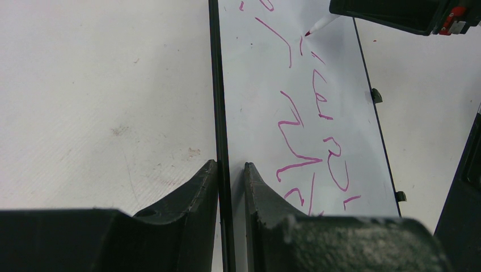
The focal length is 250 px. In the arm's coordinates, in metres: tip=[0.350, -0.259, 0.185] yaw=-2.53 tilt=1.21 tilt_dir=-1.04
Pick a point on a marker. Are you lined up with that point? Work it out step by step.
Marker: at (316, 28)
Going straight down, the gripper lands at: (230, 166)
Gap right in the image ≈ 0.096 m
Gap up in the image ≈ 0.162 m
Image right, in the arm's axes = (cos(yaw), sin(yaw)) = (cos(-2.53), sin(-2.53)) = (-0.819, -0.574)
Image up, in the arm's axes = (-sin(yaw), cos(yaw)) = (0.574, -0.819)
Move = gap right × image right + gap up × image up = 0.096 × (-0.819, -0.574) + 0.162 × (0.574, -0.819) = (0.014, -0.188) m
Target = tip + move = (0.350, -0.259) + (0.014, -0.188) = (0.364, -0.447) m
Distance to move = √(0.014² + (-0.188)²) = 0.189 m
Lined up (within 0.02 m)? 0.189 ≥ 0.02, so no
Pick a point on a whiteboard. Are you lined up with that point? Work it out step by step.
Whiteboard: at (303, 127)
Going straight down, the gripper lands at: (230, 166)
Gap right in the image ≈ 0.065 m
Gap up in the image ≈ 0.042 m
Image right, in the arm's axes = (cos(yaw), sin(yaw)) = (cos(-2.53), sin(-2.53)) = (-0.819, -0.574)
Image up, in the arm's axes = (-sin(yaw), cos(yaw)) = (0.574, -0.819)
Move = gap right × image right + gap up × image up = 0.065 × (-0.819, -0.574) + 0.042 × (0.574, -0.819) = (-0.029, -0.072) m
Target = tip + move = (0.350, -0.259) + (-0.029, -0.072) = (0.321, -0.331) m
Distance to move = √((-0.029)² + (-0.072)²) = 0.078 m
Lined up (within 0.02 m)? 0.078 ≥ 0.02, so no
